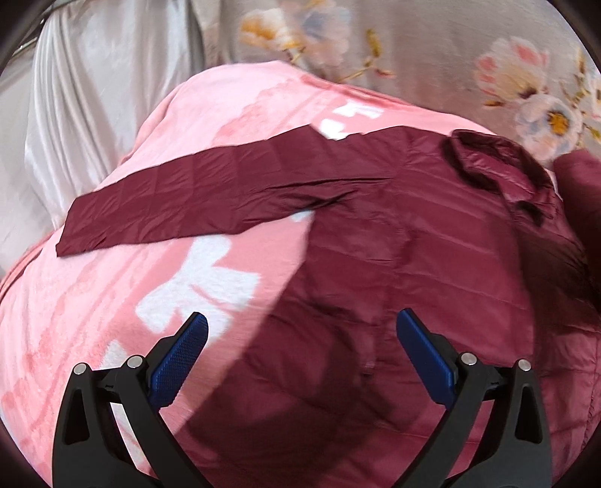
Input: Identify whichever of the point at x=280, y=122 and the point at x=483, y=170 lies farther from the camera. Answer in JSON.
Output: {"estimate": "point at x=280, y=122"}
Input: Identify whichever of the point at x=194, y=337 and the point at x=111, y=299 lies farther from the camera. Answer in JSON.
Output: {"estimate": "point at x=111, y=299"}
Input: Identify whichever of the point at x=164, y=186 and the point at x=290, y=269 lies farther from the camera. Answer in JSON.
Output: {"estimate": "point at x=164, y=186"}
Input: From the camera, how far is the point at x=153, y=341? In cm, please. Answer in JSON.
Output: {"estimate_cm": 14.8}
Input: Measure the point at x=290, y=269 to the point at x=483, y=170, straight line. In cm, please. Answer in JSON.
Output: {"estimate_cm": 31.3}
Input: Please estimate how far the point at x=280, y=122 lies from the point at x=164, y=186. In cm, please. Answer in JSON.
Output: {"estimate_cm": 21.6}
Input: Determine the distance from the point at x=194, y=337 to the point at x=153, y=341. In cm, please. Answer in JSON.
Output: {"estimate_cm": 9.6}
